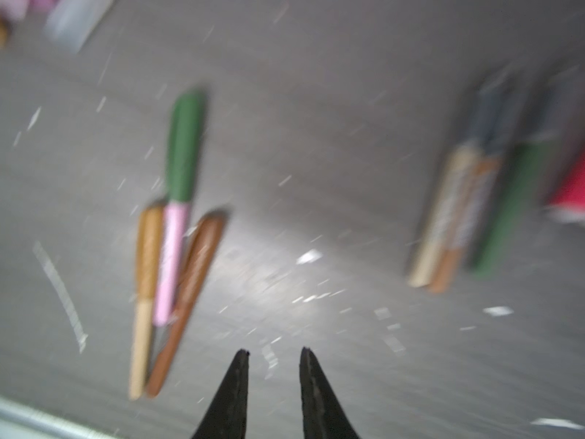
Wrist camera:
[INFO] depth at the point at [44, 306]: 6.4 inches
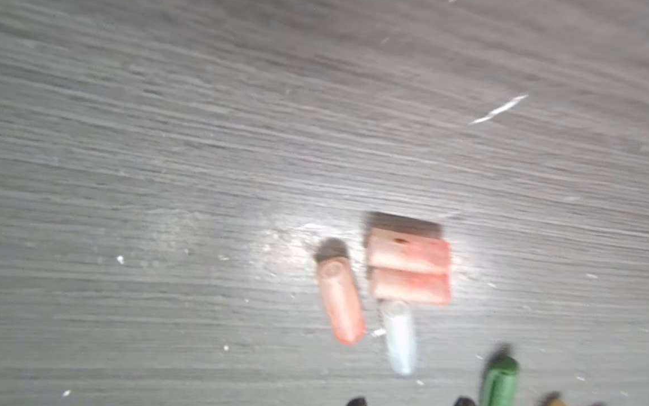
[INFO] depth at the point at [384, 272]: 6.5 inches
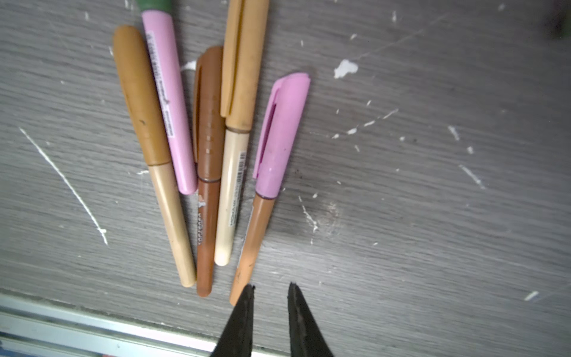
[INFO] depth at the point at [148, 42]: 3.5 inches
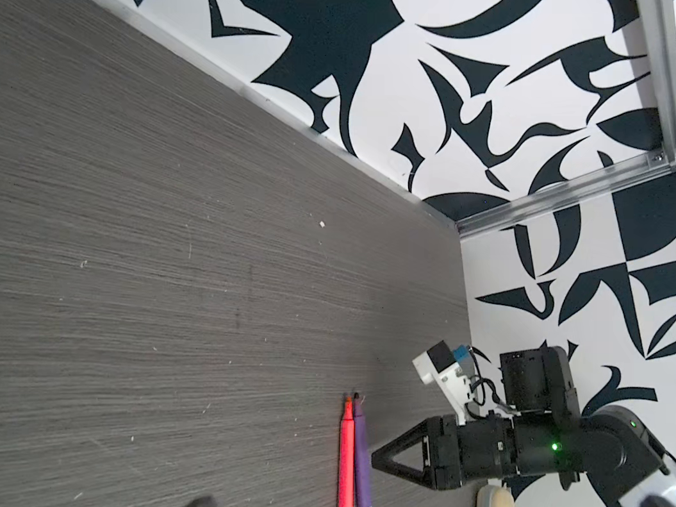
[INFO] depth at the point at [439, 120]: 24.4 inches
